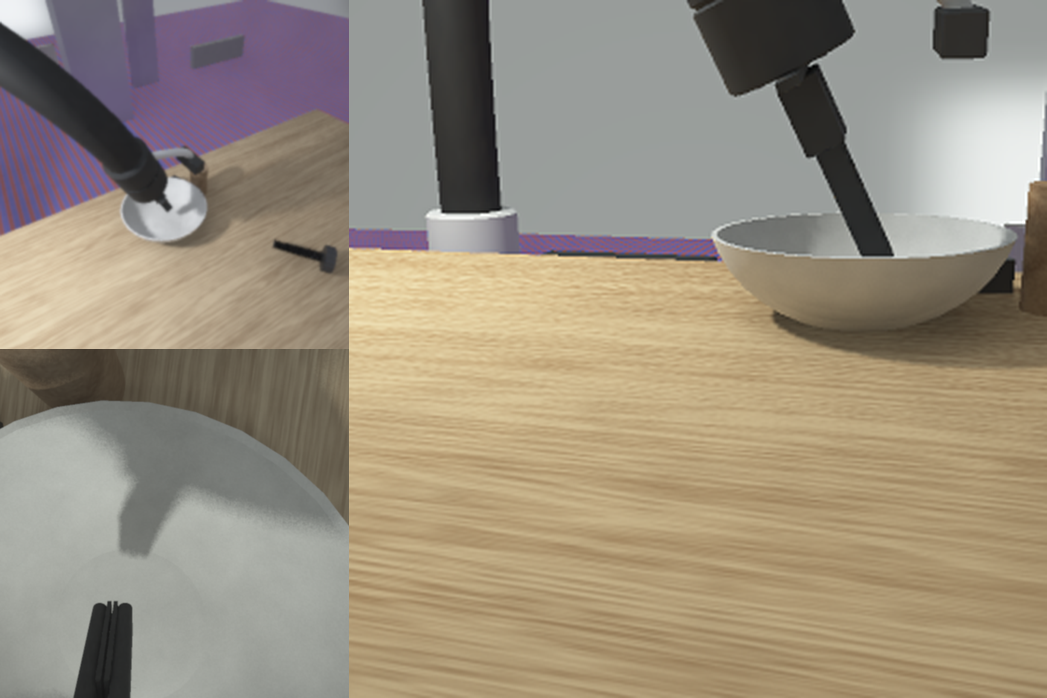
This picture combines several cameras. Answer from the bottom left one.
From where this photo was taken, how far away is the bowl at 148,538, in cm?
about 14.1 cm
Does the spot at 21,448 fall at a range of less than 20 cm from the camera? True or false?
true
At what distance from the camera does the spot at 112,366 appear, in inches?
about 4.8 in
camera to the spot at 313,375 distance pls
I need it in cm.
about 14.3 cm
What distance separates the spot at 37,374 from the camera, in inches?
about 3.8 in
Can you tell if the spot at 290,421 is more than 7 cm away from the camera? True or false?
true
